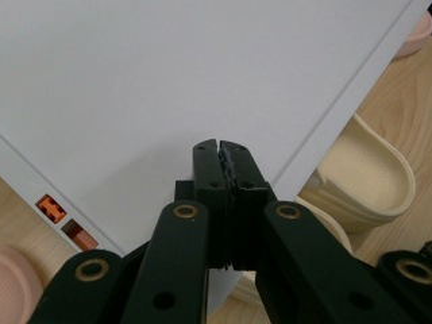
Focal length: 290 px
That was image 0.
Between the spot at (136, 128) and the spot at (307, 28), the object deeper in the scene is the spot at (307, 28).
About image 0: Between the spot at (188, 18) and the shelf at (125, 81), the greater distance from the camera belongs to the spot at (188, 18).
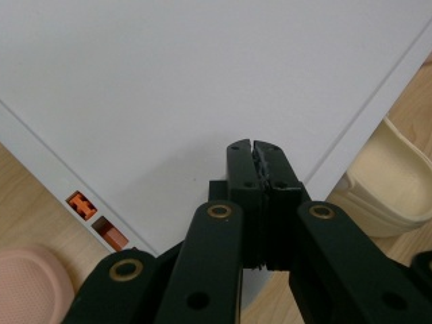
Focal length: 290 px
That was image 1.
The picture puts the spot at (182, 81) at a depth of 12.8 cm.
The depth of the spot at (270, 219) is 7.9 cm.
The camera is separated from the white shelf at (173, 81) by 12.7 cm.
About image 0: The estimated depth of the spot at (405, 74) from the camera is 41.5 cm.
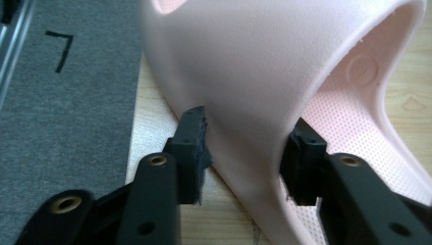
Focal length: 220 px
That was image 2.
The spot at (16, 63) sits 83.9 cm from the camera.
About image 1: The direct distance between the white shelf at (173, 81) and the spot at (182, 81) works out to 0.4 cm.
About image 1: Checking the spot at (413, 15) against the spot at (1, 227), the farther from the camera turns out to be the spot at (1, 227).
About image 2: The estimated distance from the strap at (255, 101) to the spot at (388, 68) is 11.7 cm.
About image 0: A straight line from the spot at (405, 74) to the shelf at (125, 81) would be 42.7 cm long.
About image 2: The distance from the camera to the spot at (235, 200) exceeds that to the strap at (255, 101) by 4.2 cm.
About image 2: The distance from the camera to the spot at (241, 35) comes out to 8.6 cm.
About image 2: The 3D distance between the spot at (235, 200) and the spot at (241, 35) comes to 8.8 cm.
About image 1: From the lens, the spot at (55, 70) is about 11.8 cm away.
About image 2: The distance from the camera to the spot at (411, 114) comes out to 16.5 cm.
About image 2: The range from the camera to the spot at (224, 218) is 12.2 cm.
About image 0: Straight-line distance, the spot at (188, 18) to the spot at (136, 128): 7.2 cm.
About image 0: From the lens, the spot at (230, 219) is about 7.9 cm away.
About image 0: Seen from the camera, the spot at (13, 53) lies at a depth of 11.0 cm.
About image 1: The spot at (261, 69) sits 13.7 cm from the camera.
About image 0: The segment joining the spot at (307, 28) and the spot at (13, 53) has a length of 14.0 cm.
